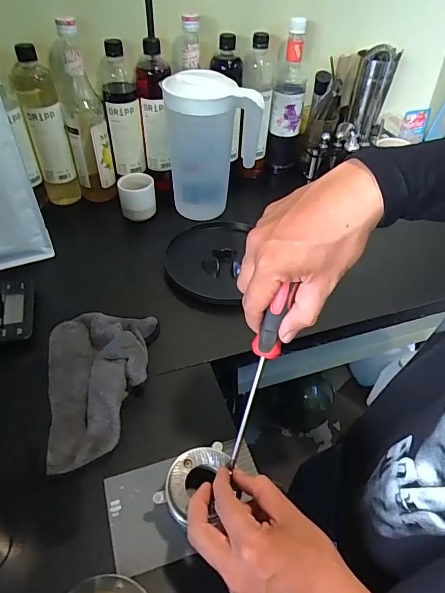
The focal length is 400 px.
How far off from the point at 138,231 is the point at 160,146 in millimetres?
172

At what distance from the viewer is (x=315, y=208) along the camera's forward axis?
0.968ft

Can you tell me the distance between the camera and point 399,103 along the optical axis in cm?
117.9

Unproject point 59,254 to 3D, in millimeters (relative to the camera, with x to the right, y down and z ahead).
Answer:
(-285, -74, 706)

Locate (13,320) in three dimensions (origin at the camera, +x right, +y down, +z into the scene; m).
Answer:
(-0.296, 0.034, 0.575)

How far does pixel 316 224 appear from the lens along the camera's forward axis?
29.4cm

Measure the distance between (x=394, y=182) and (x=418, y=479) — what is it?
208 millimetres

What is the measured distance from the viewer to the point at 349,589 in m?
0.30

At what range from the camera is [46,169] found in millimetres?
747

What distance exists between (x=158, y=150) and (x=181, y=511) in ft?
2.14

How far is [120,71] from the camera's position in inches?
27.54

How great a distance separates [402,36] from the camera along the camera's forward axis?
96.3cm

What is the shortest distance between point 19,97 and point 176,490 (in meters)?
0.66

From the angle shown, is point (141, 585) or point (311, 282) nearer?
point (311, 282)

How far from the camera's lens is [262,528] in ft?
1.03

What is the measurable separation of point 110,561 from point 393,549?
26.0 cm

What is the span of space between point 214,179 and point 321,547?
65.3 cm

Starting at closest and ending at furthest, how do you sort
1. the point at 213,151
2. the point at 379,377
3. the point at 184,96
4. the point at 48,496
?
1. the point at 48,496
2. the point at 184,96
3. the point at 213,151
4. the point at 379,377

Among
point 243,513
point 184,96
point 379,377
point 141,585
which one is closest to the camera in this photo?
point 243,513

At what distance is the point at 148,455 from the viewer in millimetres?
458

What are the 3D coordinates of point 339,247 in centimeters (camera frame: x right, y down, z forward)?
(8.5, -3.6, 29.5)

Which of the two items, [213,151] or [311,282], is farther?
[213,151]

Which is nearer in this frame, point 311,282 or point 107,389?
point 311,282
